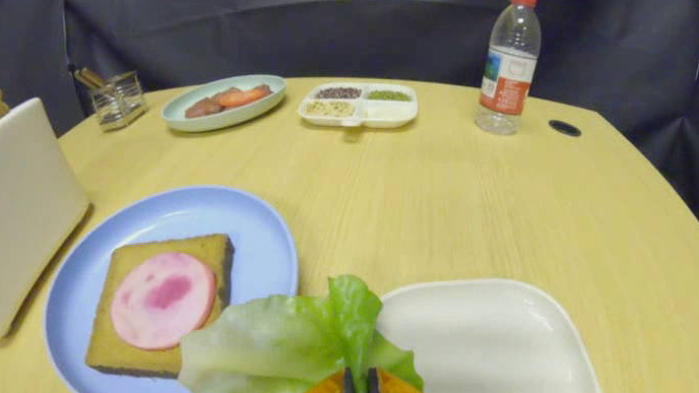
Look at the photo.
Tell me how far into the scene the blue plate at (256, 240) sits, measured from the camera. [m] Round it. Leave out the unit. 0.24
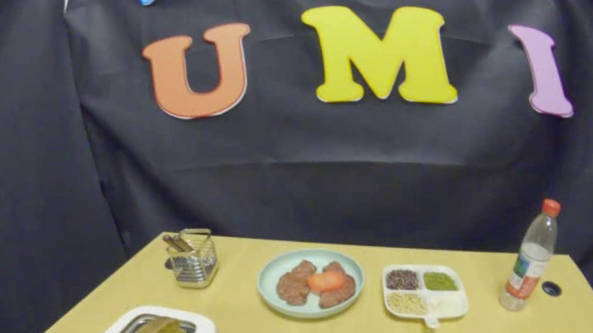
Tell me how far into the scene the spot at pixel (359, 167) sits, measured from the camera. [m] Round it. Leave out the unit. 0.77
